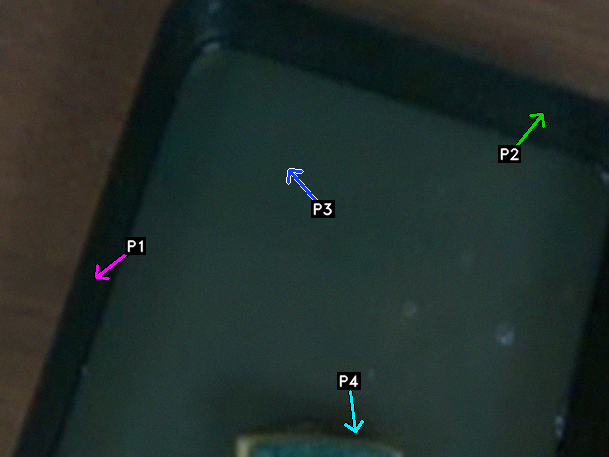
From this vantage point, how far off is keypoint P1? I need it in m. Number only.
0.334
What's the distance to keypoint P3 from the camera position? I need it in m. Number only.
0.365
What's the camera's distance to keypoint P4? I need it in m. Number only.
0.341
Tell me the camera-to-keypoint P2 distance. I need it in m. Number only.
0.368
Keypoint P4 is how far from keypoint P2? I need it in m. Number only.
0.139
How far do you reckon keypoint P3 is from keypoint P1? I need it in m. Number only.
0.082
